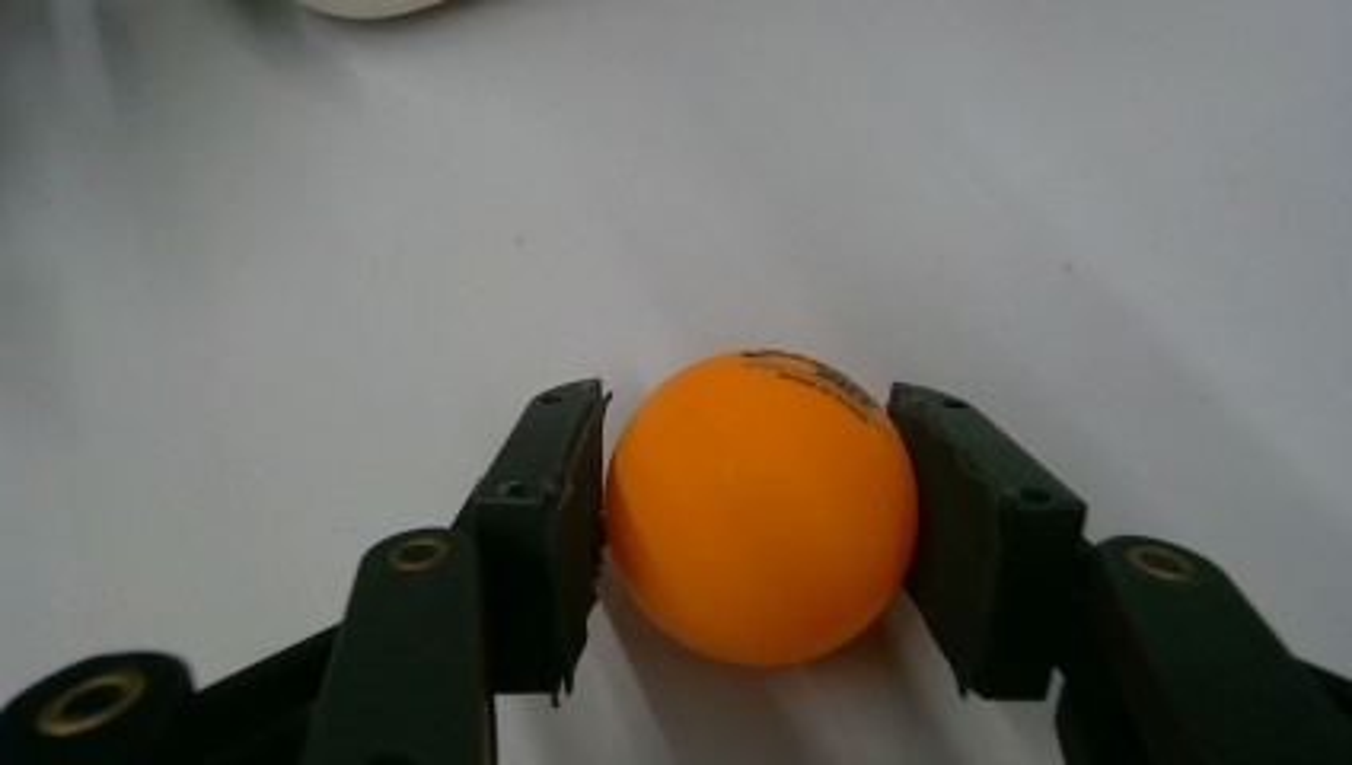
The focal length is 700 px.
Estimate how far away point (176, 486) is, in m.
0.121
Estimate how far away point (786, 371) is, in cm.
7.3
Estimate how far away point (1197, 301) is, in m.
0.124
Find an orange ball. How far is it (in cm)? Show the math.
Pixel: (760, 508)
Opposite edges: (762, 352), (762, 664)
Size in pixels = 664 - 352 = 312 px
Physical size ≈ 3.3 cm
Depth = focal length * physical size / size in pixels = 700 * 3.3 / 312 = 7.4 cm
